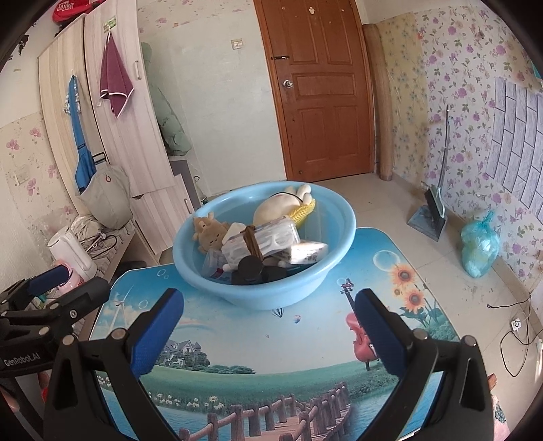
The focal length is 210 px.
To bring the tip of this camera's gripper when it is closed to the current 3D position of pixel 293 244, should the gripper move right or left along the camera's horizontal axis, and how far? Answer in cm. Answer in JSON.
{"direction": "right", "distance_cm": 2.4}

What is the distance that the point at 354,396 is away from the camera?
15.0cm

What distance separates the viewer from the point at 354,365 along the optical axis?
180mm

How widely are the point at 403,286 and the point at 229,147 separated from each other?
5.092ft

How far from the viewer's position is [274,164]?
166.7 centimetres

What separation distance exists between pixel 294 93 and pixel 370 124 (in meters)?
0.747

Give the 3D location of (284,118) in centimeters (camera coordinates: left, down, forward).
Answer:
(-11.9, -86.0, 145.2)

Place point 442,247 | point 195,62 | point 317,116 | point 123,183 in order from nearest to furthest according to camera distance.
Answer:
point 123,183
point 442,247
point 195,62
point 317,116

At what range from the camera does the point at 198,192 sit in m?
1.541

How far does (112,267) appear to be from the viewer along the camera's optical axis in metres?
0.702

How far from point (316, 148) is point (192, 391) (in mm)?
1758

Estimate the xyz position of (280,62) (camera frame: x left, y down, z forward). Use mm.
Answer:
(-86, -1241, 1182)

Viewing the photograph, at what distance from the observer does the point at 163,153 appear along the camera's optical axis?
0.799 m

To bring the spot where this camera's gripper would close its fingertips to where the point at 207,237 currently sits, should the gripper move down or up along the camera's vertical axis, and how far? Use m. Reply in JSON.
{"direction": "up", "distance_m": 0.024}

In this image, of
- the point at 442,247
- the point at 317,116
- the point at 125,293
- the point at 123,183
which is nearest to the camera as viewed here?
the point at 125,293

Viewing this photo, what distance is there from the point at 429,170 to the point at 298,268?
155.4 cm

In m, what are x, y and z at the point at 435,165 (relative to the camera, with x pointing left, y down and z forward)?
(-1.175, -0.452, 1.068)

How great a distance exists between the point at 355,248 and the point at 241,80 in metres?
1.482

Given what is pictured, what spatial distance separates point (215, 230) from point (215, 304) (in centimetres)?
11.1

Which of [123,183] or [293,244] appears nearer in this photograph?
[293,244]

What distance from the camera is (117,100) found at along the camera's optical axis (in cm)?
57.5

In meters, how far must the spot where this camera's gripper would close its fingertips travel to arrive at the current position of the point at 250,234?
0.080

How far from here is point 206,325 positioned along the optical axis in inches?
10.23

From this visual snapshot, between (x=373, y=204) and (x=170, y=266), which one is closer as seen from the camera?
(x=170, y=266)

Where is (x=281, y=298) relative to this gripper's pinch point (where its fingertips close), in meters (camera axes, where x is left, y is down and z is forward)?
(-0.014, 0.043, 0.100)

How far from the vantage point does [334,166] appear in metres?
1.737
